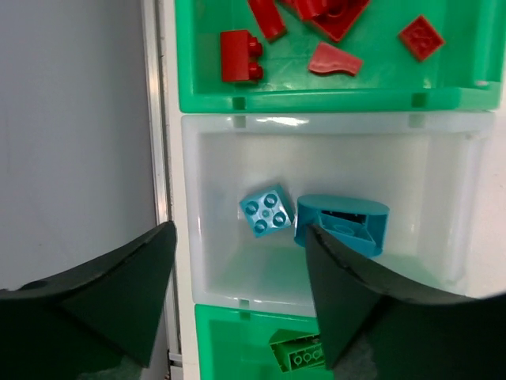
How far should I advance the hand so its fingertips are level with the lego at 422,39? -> 121mm
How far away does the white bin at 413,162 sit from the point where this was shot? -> 224mm
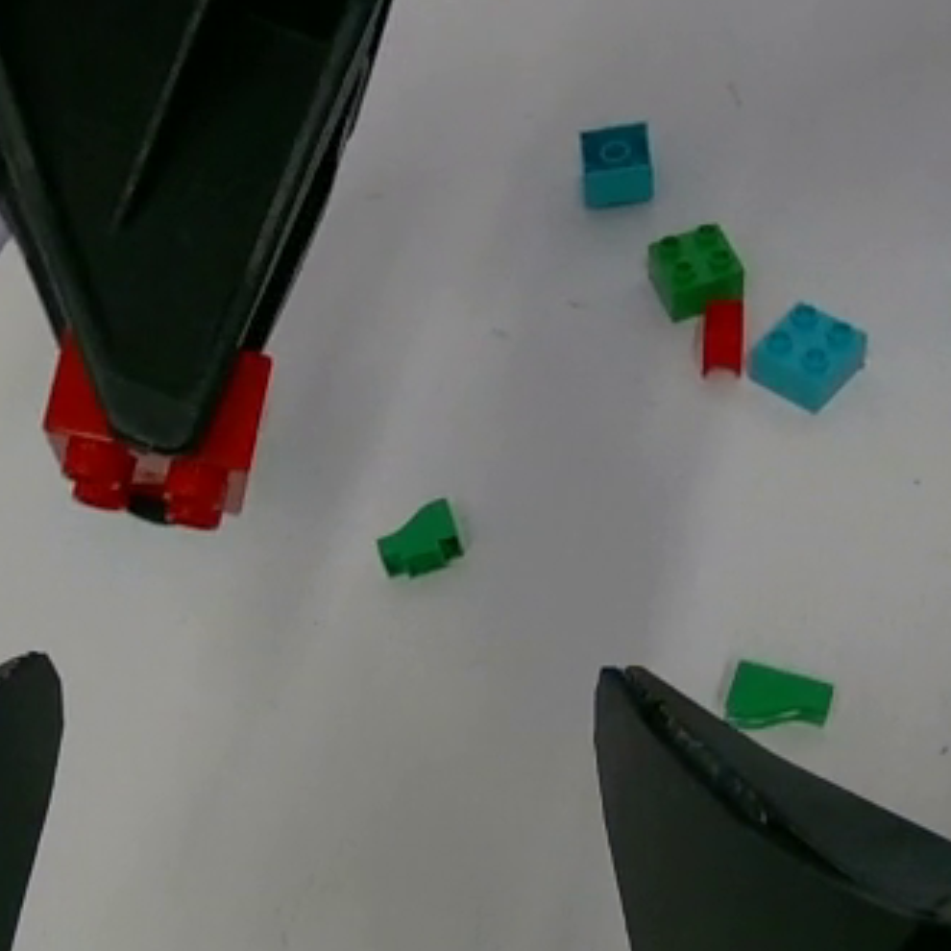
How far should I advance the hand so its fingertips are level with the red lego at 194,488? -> 48mm
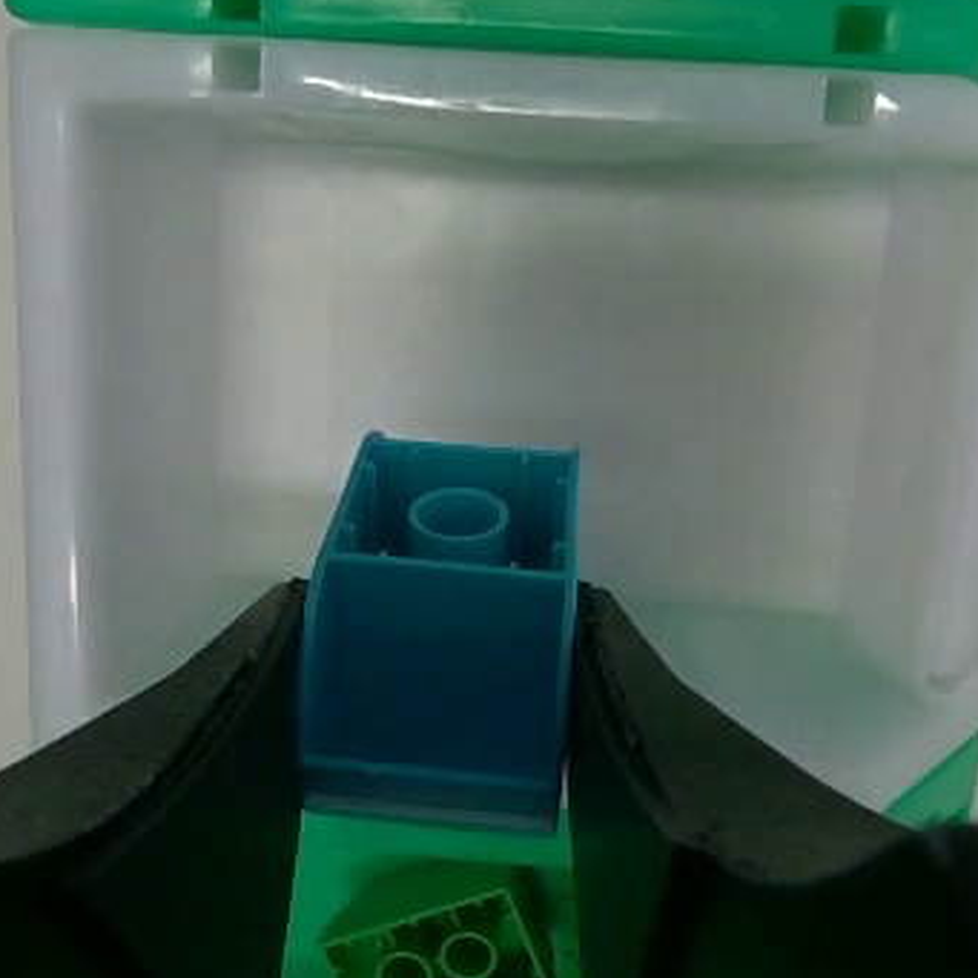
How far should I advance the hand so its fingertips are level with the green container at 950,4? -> 70mm
